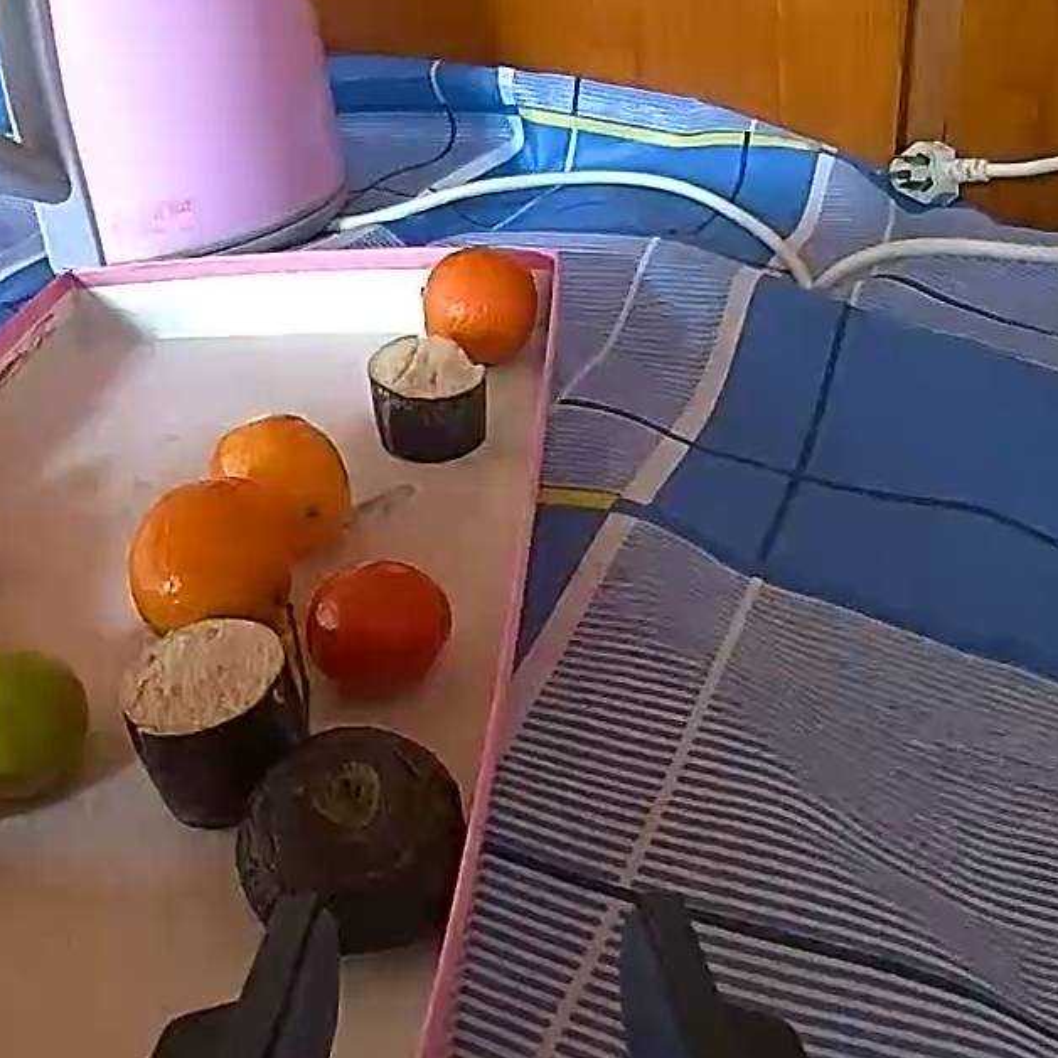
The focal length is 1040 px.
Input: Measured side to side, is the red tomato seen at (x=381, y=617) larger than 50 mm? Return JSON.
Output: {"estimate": false}
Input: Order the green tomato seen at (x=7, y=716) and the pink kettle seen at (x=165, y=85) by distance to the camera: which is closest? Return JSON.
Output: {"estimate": "green tomato"}
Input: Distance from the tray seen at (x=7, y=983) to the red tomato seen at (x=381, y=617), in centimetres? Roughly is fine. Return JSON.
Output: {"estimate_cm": 10}
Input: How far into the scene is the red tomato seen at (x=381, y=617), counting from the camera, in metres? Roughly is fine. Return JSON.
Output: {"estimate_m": 0.21}
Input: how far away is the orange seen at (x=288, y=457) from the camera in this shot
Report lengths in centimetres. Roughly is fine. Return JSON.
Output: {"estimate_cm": 25}
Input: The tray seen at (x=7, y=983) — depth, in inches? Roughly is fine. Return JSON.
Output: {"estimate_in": 7}
